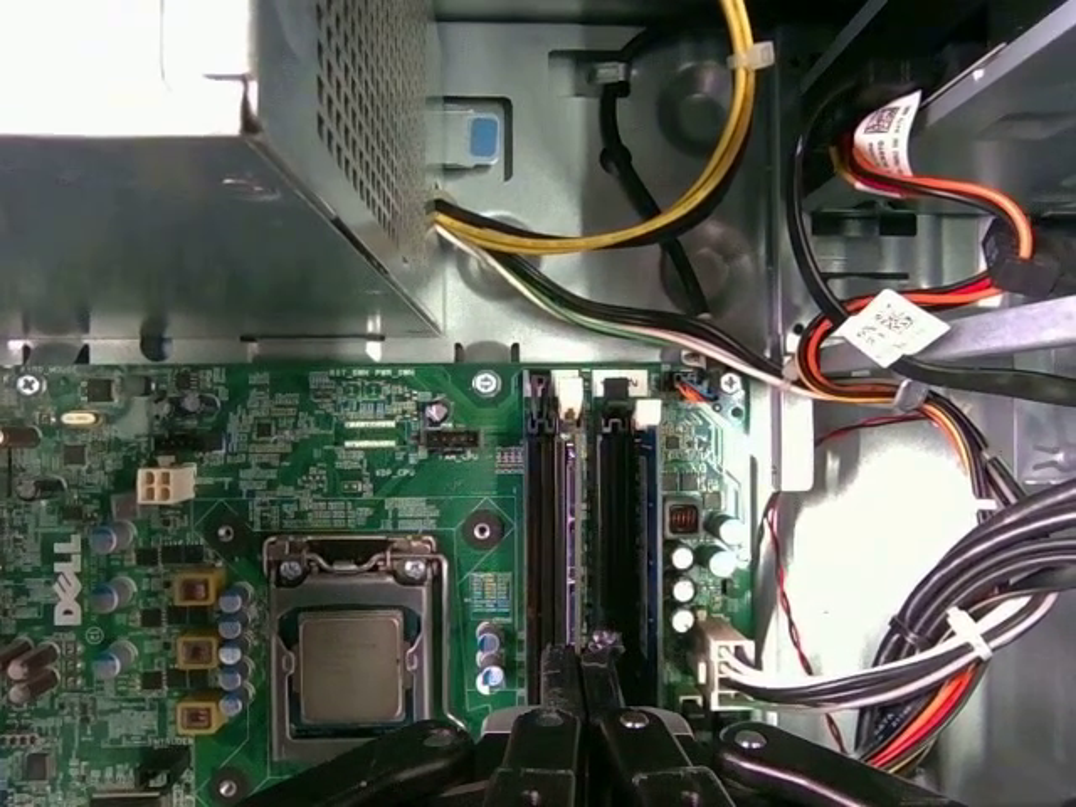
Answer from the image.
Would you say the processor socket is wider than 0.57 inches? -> yep
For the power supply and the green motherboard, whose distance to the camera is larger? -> The farther one is the green motherboard.
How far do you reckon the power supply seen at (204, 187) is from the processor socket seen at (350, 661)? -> 6.1 inches or so.
